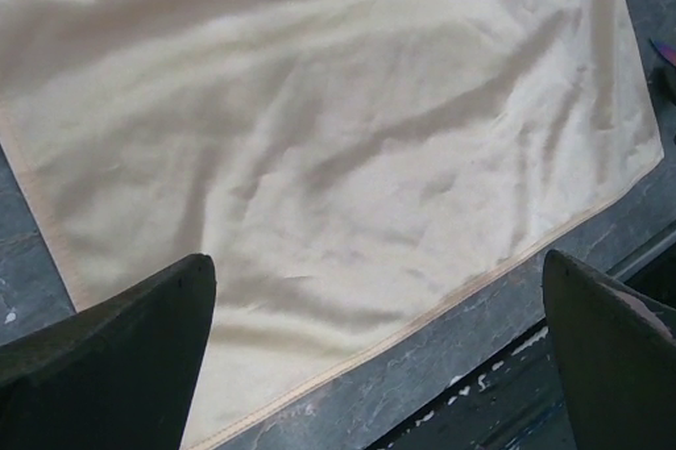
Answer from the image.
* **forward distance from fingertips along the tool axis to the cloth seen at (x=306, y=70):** 18.8 cm
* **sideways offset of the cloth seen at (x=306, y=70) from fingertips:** Left 4.2 cm
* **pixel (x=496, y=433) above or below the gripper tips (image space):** Below
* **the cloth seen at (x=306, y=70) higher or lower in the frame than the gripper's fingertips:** Higher
